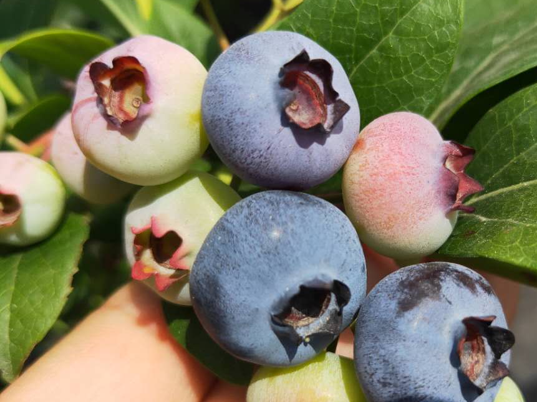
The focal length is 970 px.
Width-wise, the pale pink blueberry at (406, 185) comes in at 1.5 cm.
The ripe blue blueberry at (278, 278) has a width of 1.8 cm.
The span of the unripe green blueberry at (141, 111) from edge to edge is 1.6 cm.
